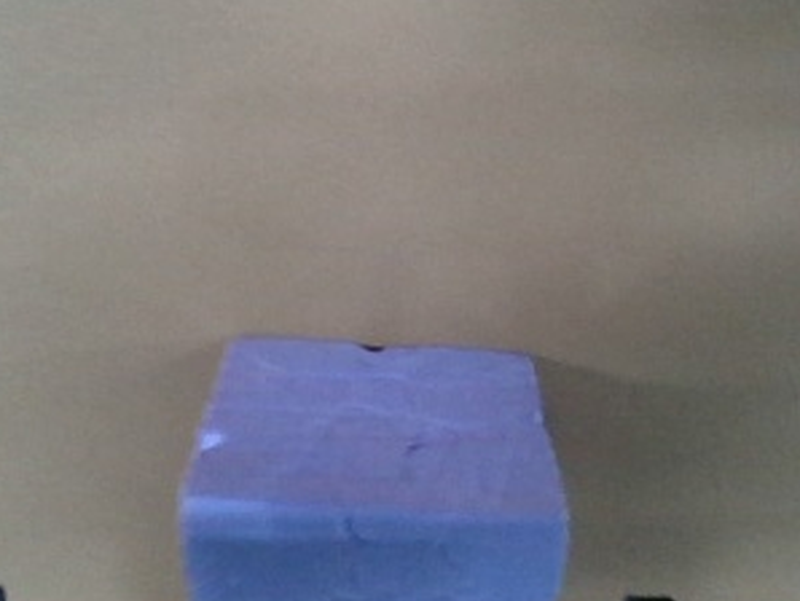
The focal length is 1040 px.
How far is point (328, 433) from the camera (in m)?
0.17
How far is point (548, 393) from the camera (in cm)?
21.2
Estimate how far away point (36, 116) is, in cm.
18.8
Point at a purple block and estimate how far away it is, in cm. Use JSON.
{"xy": [374, 516], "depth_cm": 15.5}
